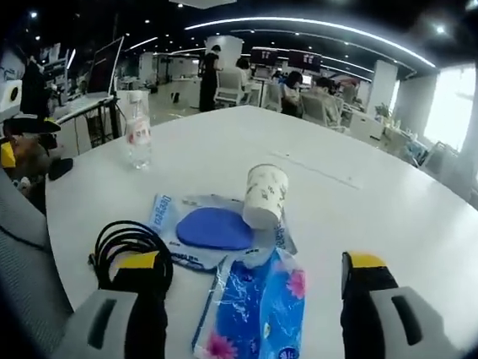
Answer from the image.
Edge to edge, the paper cup spans 2.2 inches.
Of the paper cup and the bottle, the one sitting further away is the bottle.
